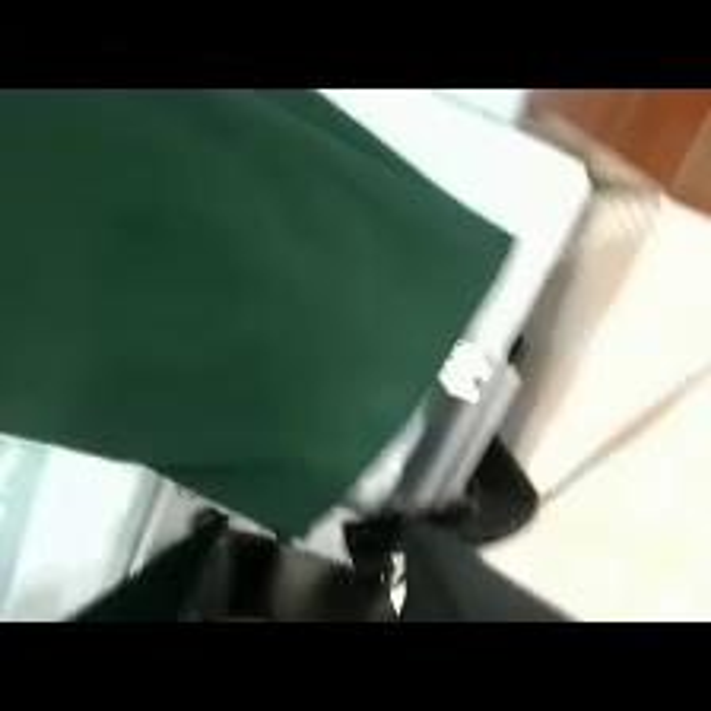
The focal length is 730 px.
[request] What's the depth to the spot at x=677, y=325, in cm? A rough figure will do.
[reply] 45
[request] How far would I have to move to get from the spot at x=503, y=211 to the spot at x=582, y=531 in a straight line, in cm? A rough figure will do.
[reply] 23
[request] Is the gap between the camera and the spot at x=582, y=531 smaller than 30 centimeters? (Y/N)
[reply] N
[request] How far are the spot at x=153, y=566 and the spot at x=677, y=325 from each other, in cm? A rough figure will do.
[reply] 40
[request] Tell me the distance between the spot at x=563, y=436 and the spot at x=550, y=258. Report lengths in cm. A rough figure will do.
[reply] 12
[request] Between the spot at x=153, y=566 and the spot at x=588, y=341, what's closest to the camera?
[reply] spot at x=153, y=566
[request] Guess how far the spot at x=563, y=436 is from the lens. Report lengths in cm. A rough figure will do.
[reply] 47
